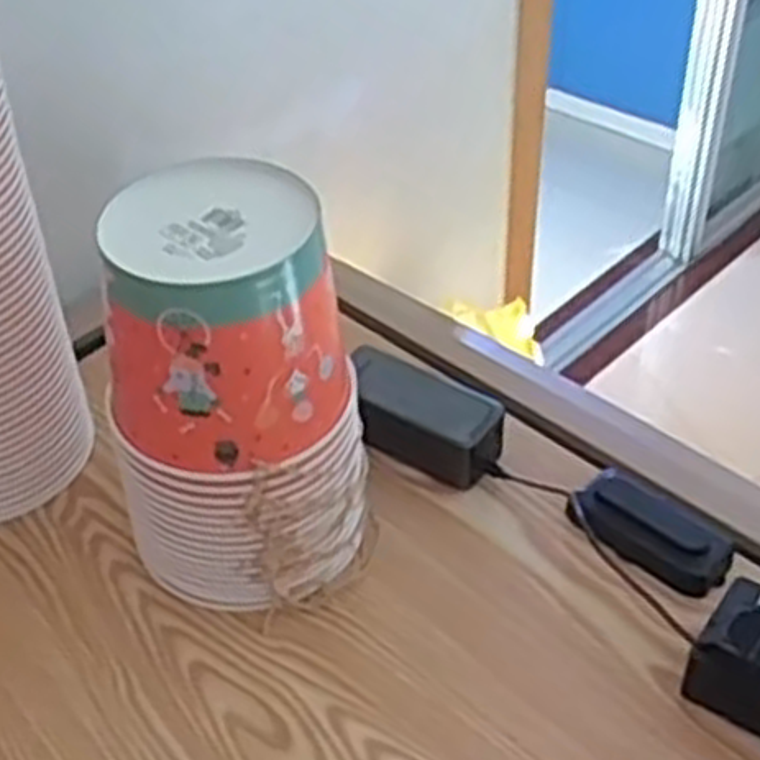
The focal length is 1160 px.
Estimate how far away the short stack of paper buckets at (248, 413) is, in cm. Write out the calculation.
Edge pixels: (179, 163), (269, 609)
Actual span ≈ 29.0 cm
Apparent span = √((269 - 179)² + (609 - 163)²) = 455 px
Depth = focal length × actual span / apparent span = 1160 × 29.0 / 455 = 73.9 cm
